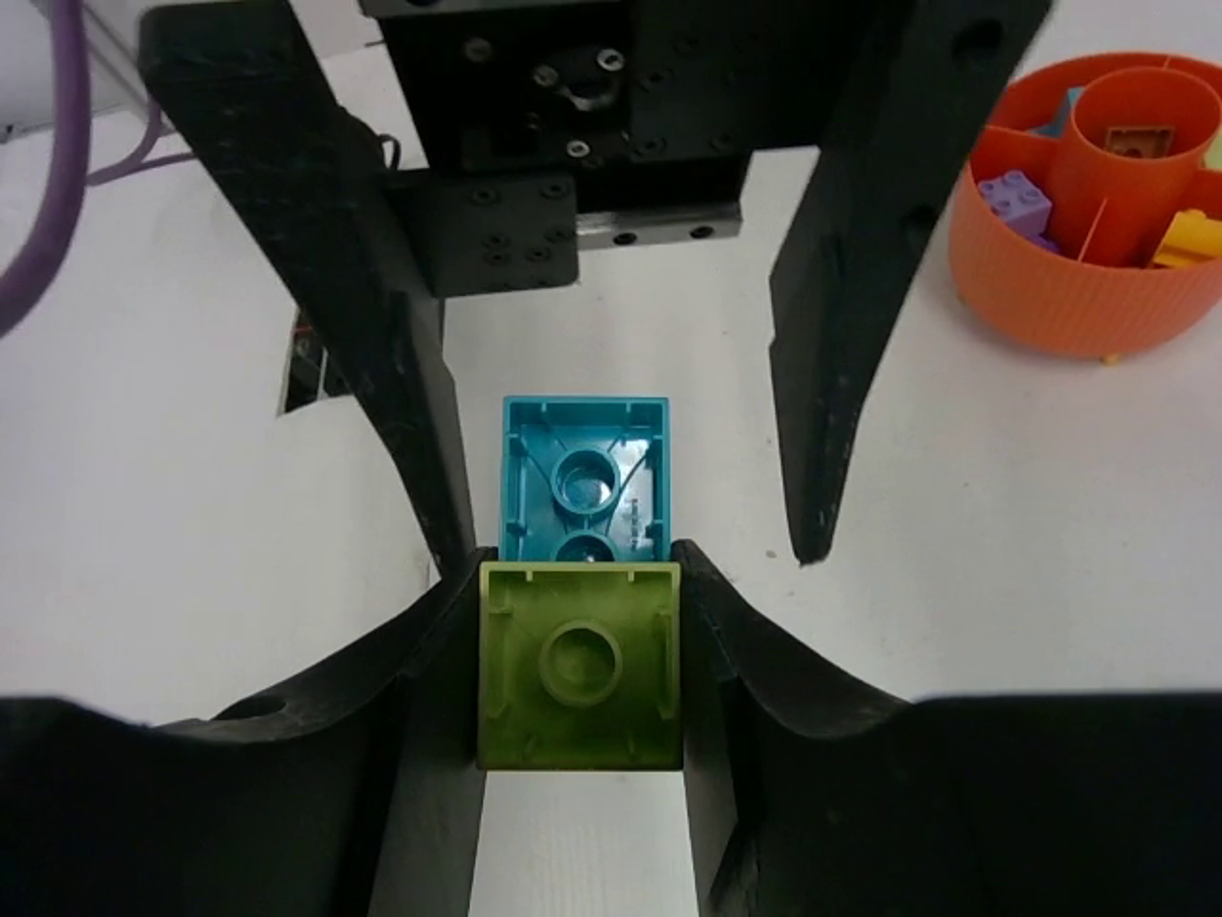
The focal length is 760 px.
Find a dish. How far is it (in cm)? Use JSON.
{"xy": [1070, 287], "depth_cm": 36.7}
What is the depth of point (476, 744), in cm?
11.5
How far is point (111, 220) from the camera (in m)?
0.701
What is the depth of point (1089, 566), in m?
0.380
